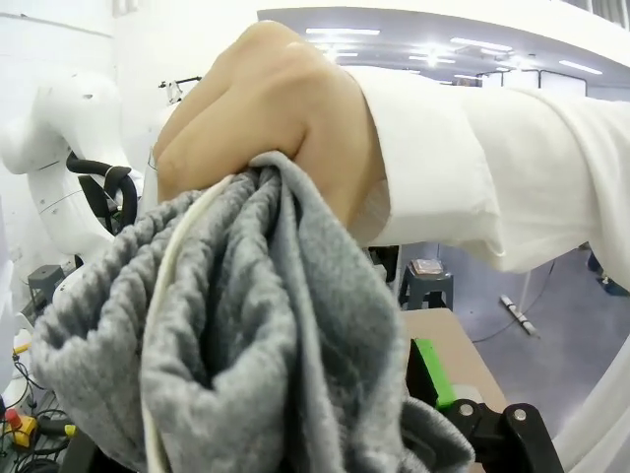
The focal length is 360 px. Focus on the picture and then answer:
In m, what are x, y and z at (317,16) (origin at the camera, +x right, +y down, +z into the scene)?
(0.028, -2.865, 3.782)

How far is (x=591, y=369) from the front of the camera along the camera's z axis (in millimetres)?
1619

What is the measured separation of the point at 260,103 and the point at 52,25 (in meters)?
3.736

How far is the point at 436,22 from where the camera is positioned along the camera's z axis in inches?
145.79

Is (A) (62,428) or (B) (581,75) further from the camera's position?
(B) (581,75)

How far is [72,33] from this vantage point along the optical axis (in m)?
2.464

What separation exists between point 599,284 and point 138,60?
17.401 feet

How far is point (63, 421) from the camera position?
60.8 cm

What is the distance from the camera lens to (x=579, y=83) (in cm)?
398.9

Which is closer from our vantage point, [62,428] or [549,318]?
[62,428]

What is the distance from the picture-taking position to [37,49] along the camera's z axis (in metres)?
2.054

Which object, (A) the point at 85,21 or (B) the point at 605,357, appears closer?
(B) the point at 605,357

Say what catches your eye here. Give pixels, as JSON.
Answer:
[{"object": "drawstring", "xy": [164, 277]}]

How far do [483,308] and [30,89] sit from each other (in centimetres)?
407.7

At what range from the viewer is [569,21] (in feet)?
10.322

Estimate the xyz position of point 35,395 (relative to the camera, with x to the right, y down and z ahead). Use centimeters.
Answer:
(-77.0, 40.8, 70.3)

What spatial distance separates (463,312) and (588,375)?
1.010 m

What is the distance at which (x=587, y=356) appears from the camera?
1.726m
